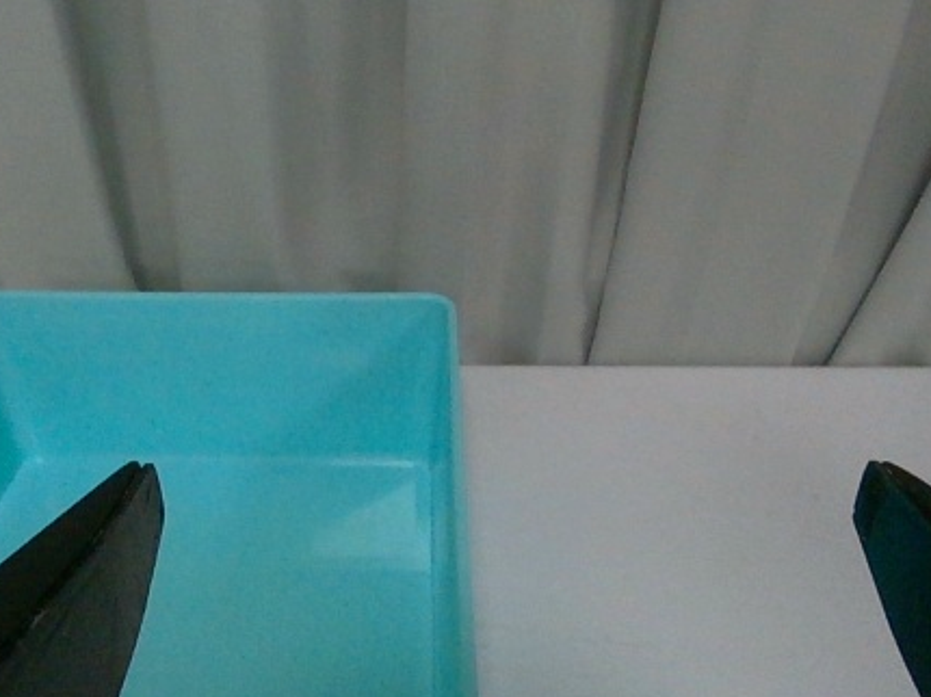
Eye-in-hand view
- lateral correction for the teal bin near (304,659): left
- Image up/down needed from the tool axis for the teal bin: down
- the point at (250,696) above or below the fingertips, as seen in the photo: below
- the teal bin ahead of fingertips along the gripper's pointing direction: 16.2 centimeters
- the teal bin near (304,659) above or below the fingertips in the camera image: below
